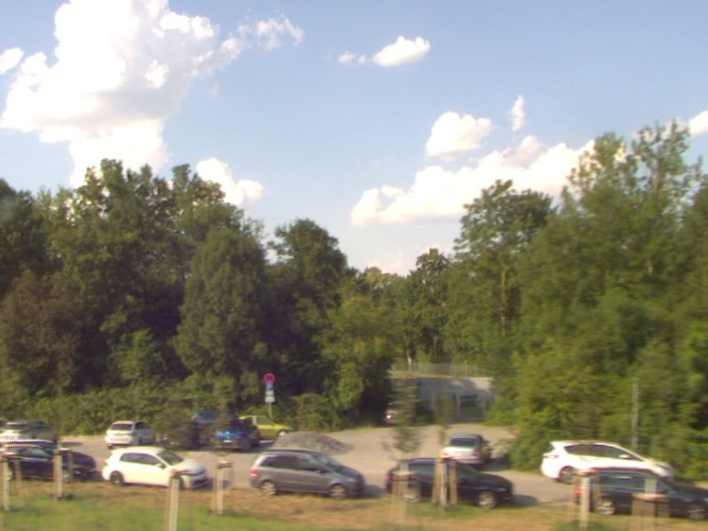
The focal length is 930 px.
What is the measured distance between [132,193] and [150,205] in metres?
5.56

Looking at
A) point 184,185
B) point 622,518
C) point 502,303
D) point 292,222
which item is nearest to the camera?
point 622,518

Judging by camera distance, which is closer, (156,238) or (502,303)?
(502,303)

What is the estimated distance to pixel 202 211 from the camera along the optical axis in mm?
68581

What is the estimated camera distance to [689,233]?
53.0 metres

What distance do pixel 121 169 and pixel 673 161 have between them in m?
38.6

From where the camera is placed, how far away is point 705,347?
39165 millimetres

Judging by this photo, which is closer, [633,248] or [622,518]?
[622,518]

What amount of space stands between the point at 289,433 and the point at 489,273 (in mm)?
18512

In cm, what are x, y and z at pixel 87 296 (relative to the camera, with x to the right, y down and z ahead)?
(-1832, 199, 6204)

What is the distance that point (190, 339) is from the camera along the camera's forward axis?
197 feet

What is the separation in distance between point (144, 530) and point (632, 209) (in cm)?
3507

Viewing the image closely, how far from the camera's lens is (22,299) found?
60745mm

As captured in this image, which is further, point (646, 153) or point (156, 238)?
point (156, 238)

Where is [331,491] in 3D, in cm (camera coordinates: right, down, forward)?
(-88, 821, 3485)

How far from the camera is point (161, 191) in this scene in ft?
242

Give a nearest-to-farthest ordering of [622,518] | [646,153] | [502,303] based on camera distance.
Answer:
[622,518] → [646,153] → [502,303]

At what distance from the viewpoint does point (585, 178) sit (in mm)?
61987

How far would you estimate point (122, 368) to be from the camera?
6057 centimetres

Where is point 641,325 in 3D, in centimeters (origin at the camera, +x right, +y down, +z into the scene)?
(1275, 272, 4448)

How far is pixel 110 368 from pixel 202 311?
281 inches

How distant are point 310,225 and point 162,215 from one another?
49.6ft

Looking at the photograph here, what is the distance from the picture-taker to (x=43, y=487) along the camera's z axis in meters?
35.3
